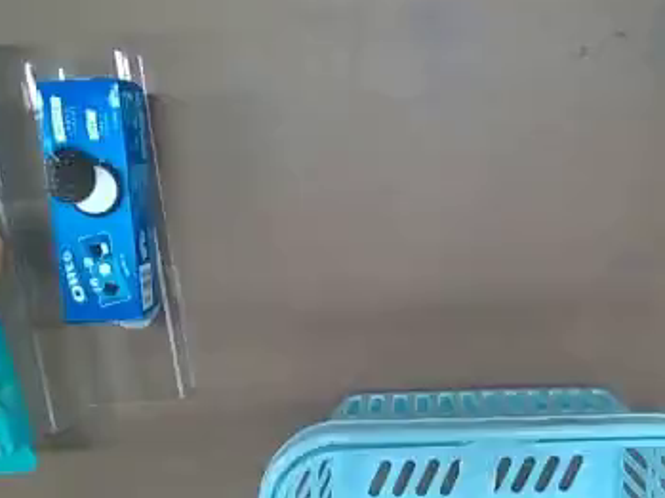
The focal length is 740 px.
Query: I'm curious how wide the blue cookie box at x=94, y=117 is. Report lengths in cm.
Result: 6.9 cm.
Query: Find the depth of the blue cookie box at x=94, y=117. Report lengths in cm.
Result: 52.1 cm.
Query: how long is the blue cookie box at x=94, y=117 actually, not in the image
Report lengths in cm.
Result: 17.4 cm.
